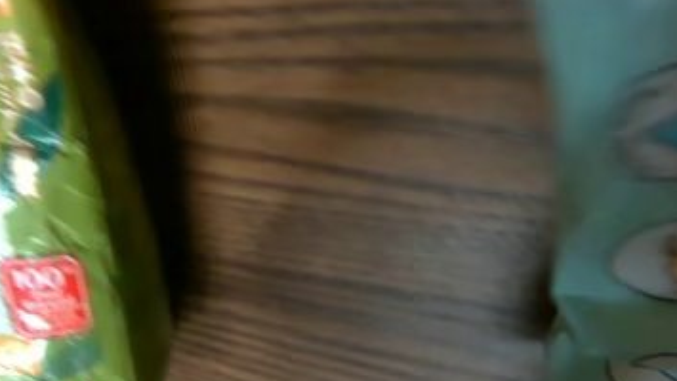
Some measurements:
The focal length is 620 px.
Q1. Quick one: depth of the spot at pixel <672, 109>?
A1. 0.078 meters

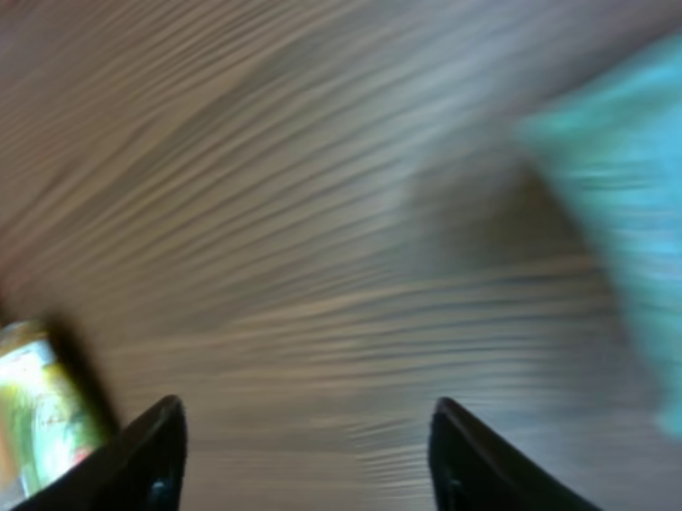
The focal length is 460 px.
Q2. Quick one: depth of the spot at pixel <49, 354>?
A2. 0.275 meters

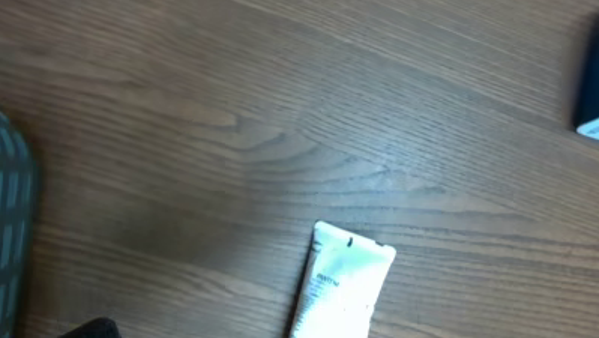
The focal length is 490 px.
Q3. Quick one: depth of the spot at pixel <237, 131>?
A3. 0.400 meters

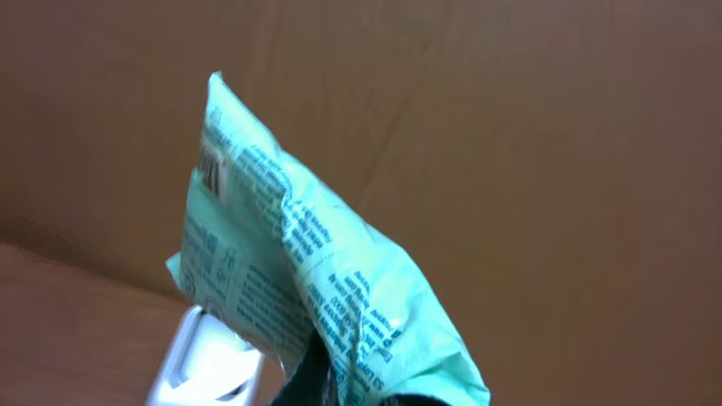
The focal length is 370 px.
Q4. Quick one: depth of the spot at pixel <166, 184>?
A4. 0.415 meters

